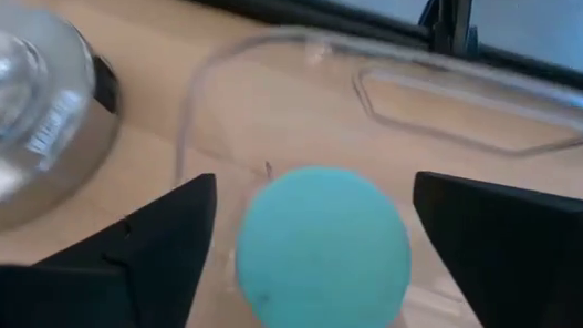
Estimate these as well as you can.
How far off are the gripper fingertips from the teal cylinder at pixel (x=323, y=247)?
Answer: I'd put it at 2.3 centimetres.
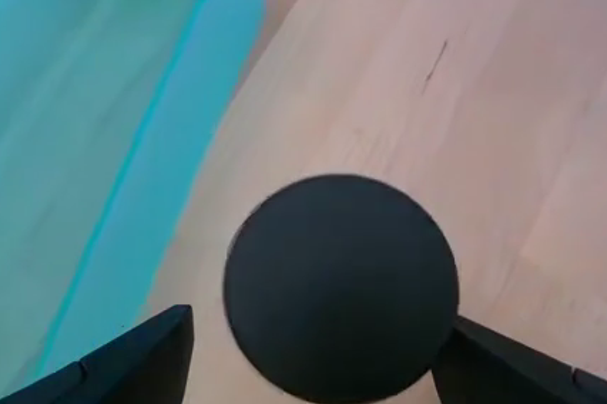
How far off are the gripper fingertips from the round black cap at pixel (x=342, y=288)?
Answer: I'd put it at 2.8 centimetres.
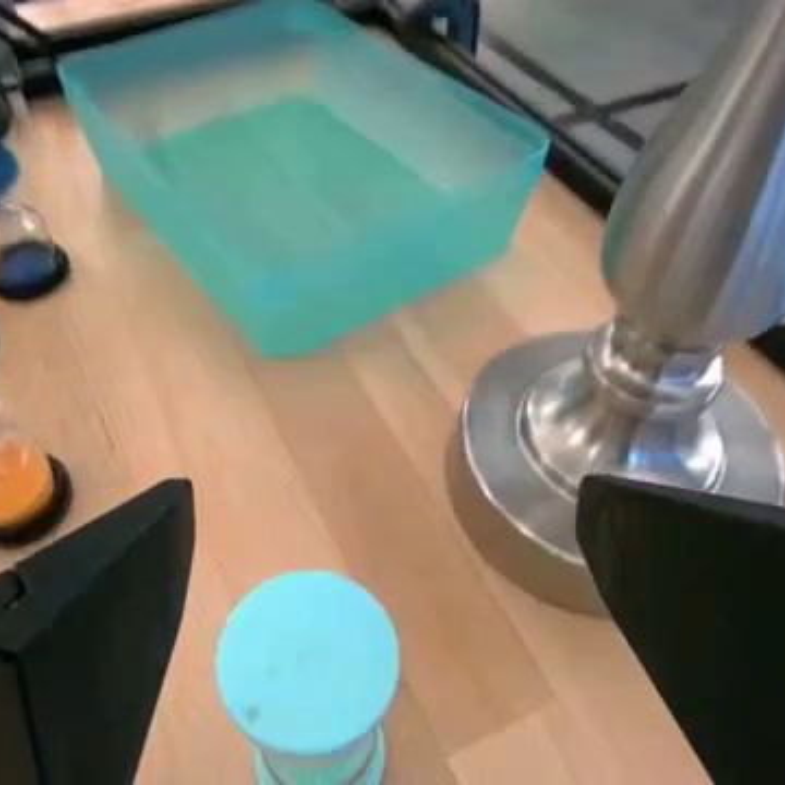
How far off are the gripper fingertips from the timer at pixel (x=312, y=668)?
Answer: I'd put it at 7.4 centimetres.
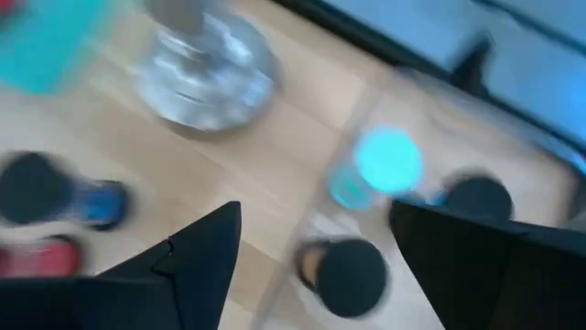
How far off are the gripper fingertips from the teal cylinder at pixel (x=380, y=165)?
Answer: I'd put it at 10.0 centimetres.
